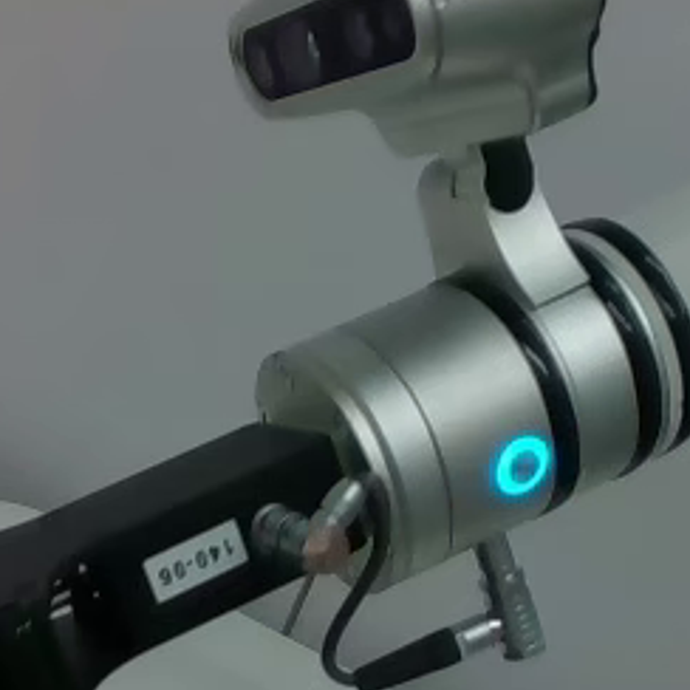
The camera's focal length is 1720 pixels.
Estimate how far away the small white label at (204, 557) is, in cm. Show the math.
Real size ≈ 2.3 cm
Endpoints: (151, 583), (240, 540)
Size in the image = √((240 - 151)² + (583 - 540)²) = 99 px
Depth = focal length · real size / size in the image = 1720 · 2.3 / 99 = 40.0 cm
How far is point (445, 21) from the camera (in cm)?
38.0
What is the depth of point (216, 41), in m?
0.888
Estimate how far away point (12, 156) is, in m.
0.925
